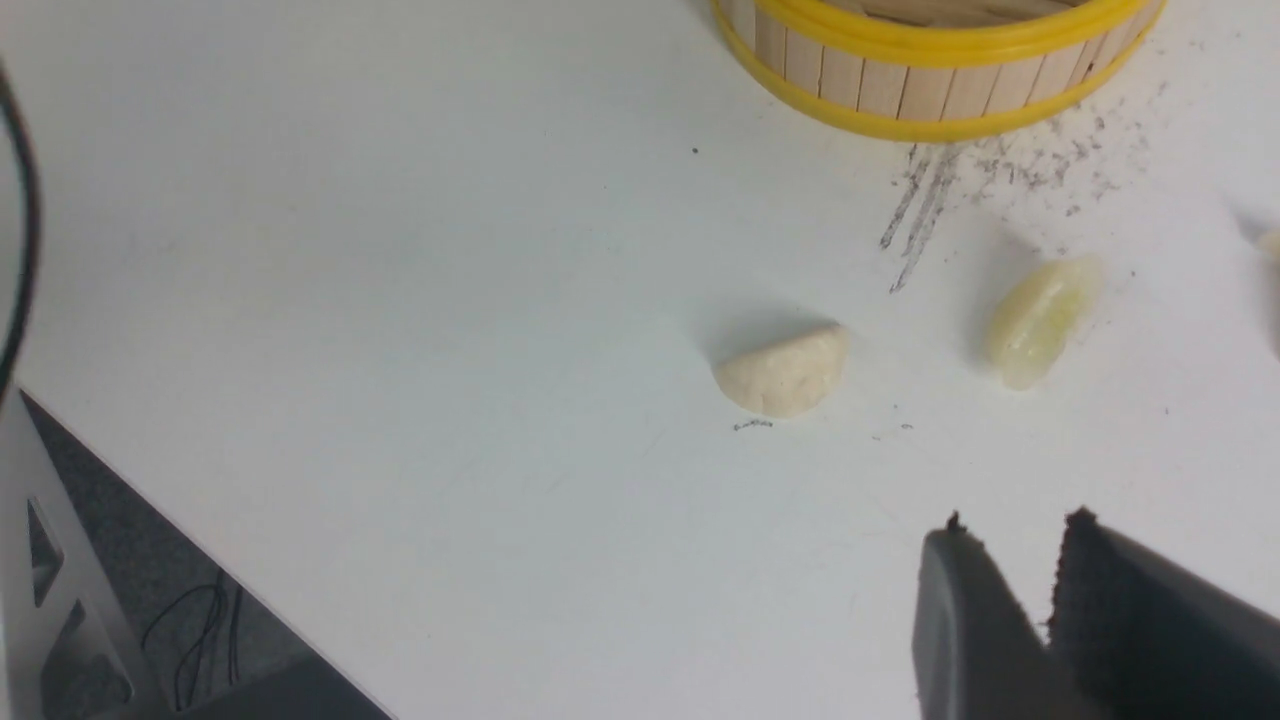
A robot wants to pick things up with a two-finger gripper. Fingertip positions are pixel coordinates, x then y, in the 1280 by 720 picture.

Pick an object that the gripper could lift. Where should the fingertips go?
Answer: [[976, 291], [1083, 362]]

